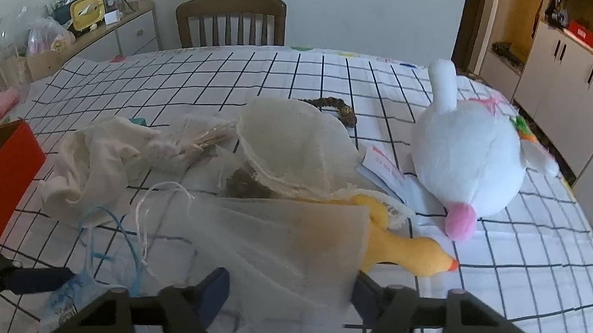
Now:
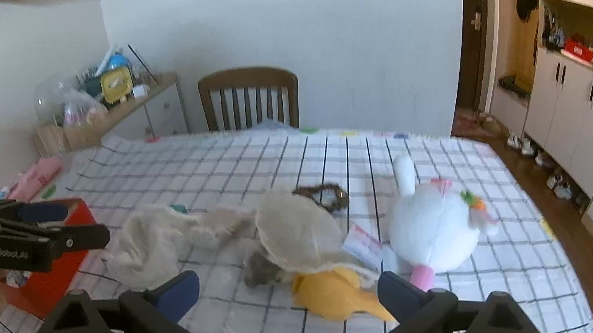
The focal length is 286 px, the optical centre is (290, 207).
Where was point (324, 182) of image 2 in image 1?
[323, 97]
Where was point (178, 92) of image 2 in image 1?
[154, 19]
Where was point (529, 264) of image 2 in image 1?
[559, 223]
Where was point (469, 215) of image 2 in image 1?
[521, 147]
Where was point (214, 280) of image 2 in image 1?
[177, 211]
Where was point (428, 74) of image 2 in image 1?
[427, 20]
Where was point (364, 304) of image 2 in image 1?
[393, 250]
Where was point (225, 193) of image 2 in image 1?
[197, 106]
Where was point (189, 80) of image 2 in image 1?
[167, 7]
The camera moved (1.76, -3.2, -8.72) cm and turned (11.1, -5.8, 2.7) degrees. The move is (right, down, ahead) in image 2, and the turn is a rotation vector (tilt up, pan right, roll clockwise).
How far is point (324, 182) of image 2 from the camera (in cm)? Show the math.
Match in image 1: (323, 97)
Lens distortion: too large to triangulate
Depth ~ 42.9 cm
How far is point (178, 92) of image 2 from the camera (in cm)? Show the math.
Match in image 1: (154, 19)
Lens distortion: too large to triangulate
Depth ~ 118.4 cm
